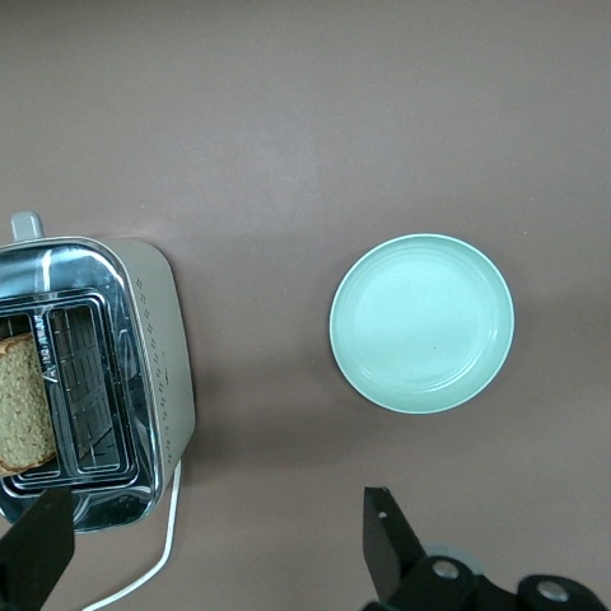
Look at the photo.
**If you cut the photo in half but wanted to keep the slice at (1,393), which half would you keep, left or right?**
left

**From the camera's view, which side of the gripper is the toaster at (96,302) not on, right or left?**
right

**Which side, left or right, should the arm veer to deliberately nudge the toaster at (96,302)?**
left

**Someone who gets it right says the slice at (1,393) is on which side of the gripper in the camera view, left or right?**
left

